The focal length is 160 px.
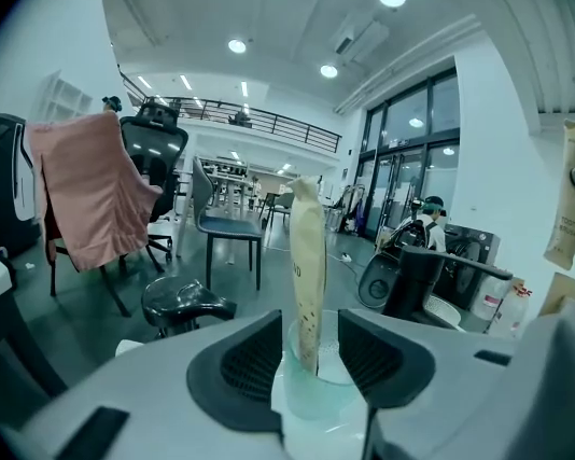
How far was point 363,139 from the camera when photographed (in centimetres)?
462.1

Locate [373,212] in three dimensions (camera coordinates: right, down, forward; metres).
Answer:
(2.310, -0.481, 4.020)

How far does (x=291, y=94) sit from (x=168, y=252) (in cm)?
643.7

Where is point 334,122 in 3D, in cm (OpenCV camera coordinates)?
(170.2, -416.5, 541.2)

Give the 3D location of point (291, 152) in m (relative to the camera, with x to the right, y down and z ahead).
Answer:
(0.091, -2.694, 5.343)

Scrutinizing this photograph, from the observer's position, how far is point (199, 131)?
4558mm

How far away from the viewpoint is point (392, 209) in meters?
3.372

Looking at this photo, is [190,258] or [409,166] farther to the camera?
[409,166]

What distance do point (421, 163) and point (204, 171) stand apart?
12.552 feet

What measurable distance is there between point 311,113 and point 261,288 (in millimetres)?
6330

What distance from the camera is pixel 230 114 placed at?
16.257ft

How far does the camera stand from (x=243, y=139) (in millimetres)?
4928

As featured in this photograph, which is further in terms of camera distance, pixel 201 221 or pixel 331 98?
pixel 331 98

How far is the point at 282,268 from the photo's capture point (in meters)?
1.562

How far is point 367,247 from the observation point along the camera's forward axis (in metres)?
3.187

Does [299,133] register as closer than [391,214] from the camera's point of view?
No

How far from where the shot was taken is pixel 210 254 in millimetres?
951

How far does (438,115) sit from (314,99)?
4.438 meters

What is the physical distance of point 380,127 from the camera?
3.852m

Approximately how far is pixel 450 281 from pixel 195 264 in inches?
95.67

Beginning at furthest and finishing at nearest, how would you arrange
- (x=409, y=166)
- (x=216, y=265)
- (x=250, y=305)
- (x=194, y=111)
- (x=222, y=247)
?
(x=194, y=111), (x=409, y=166), (x=222, y=247), (x=216, y=265), (x=250, y=305)

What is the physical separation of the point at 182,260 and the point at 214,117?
575.3 cm

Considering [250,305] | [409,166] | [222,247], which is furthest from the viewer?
[409,166]
